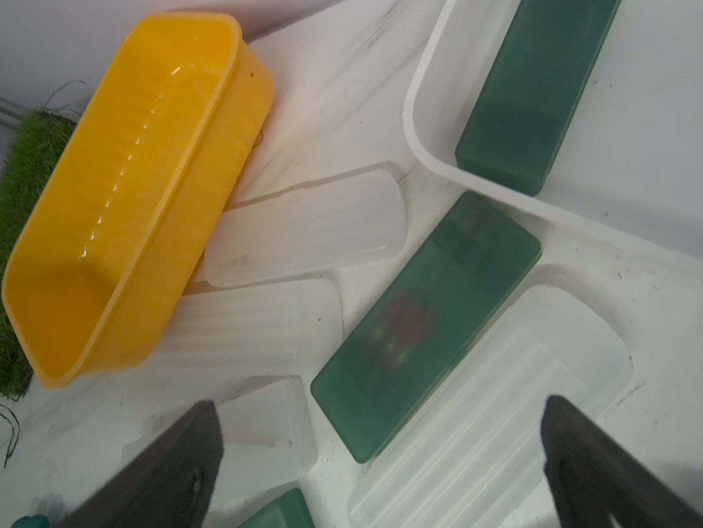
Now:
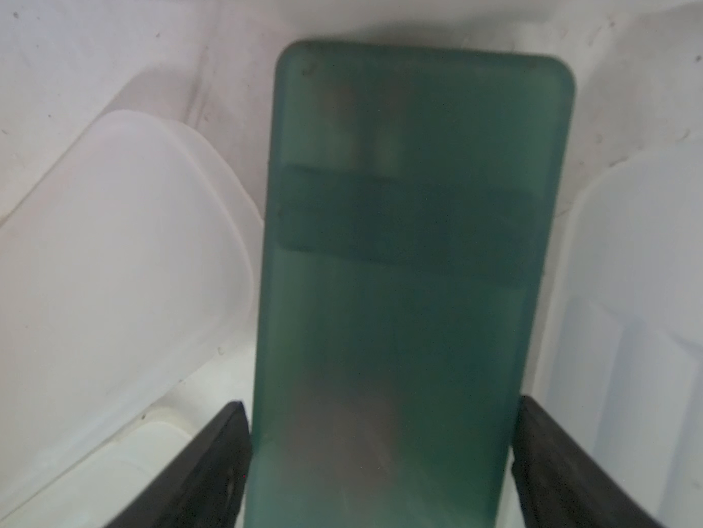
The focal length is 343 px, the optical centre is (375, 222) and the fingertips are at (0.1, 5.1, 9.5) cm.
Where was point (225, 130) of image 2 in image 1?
[409, 193]
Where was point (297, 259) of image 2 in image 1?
[434, 247]
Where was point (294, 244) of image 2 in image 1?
[436, 242]
